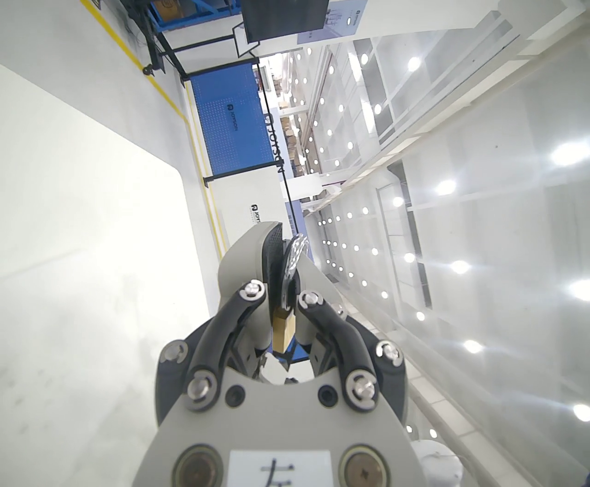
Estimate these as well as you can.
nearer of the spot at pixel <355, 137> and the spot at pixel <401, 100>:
the spot at pixel <401, 100>
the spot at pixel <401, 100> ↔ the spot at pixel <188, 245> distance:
5.86 metres
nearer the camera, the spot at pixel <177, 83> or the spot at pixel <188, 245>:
the spot at pixel <188, 245>
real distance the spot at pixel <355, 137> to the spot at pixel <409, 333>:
5.77 metres
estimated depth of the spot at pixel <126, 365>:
0.30 metres
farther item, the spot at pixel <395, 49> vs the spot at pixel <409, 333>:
the spot at pixel <409, 333>
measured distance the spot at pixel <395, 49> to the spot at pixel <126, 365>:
6.46 metres
